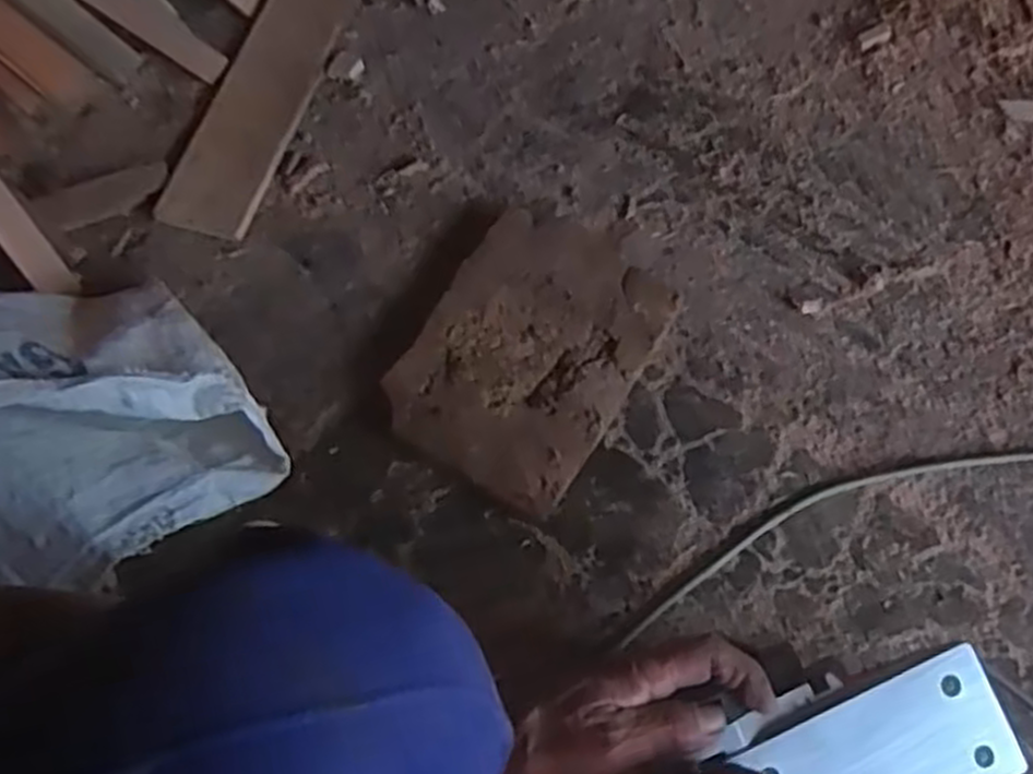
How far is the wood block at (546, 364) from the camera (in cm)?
69.5
